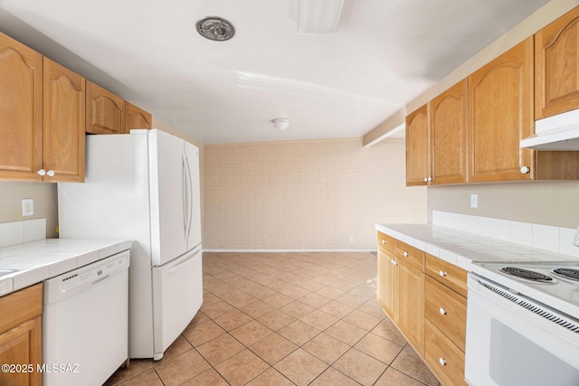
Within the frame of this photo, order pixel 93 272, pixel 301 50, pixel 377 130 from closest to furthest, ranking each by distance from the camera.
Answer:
pixel 93 272 → pixel 301 50 → pixel 377 130

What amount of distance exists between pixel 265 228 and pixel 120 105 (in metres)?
3.46

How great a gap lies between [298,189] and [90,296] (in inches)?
156

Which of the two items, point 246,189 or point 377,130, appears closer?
point 377,130

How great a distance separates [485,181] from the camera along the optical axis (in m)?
1.58

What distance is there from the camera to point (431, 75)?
7.21ft

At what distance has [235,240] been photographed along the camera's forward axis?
517 cm

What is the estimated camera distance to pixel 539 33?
4.00 ft

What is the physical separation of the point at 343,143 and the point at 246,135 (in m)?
1.99

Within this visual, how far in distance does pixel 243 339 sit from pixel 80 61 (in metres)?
2.64

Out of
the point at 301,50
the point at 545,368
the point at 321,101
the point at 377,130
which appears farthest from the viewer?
the point at 377,130

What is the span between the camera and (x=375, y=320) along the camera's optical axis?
95.3 inches

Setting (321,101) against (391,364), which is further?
(321,101)

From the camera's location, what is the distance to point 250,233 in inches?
203

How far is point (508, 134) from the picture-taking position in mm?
1405

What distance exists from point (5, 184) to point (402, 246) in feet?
9.71

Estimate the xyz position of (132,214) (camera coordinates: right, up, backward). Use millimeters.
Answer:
(-1198, -166, -1836)

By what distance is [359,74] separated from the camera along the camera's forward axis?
2.17 m

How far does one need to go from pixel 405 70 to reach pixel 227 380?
2.81m

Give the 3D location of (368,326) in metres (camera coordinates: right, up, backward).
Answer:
(0.76, -1.29, -2.31)

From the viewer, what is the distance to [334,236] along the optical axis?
5027 mm

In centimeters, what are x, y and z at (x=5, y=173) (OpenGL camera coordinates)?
(-156, 11, -132)

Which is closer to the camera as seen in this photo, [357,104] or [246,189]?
[357,104]
